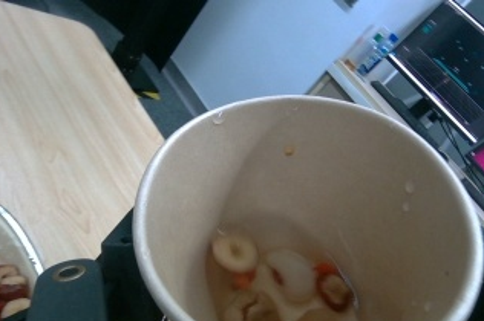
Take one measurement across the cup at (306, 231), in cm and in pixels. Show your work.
Real span ≈ 7.0 cm
Edge pixels: (134, 231), (480, 231)
Apparent span = 480 − 134 = 346 px
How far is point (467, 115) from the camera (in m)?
1.523
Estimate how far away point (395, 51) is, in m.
1.644
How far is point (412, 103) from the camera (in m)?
1.768
